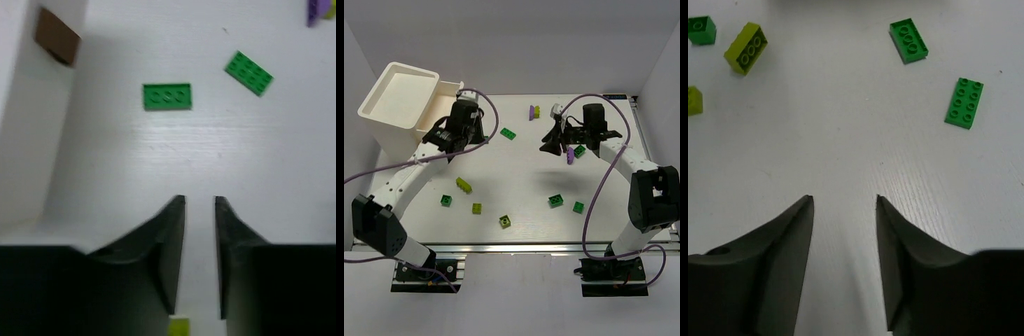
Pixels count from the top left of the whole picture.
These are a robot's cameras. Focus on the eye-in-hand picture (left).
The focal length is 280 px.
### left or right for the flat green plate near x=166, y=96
Left.

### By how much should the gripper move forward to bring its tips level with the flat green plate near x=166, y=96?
About 226 millimetres.

